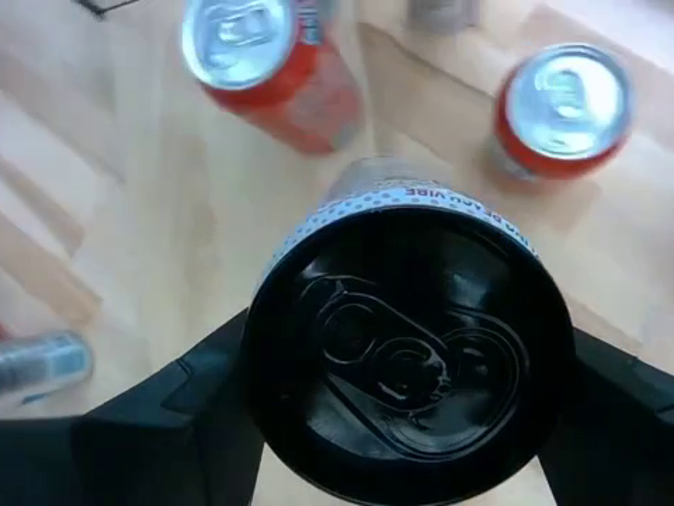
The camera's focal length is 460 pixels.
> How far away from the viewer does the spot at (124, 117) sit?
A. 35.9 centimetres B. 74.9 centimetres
A
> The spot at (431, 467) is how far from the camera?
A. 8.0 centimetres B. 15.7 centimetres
A
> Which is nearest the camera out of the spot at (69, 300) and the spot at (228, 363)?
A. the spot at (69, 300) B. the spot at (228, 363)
B
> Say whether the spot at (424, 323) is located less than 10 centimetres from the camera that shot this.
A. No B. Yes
B
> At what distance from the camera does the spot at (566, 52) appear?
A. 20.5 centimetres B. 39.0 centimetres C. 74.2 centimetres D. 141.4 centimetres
A
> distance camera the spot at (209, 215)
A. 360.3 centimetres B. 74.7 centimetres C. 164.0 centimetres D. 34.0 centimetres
D
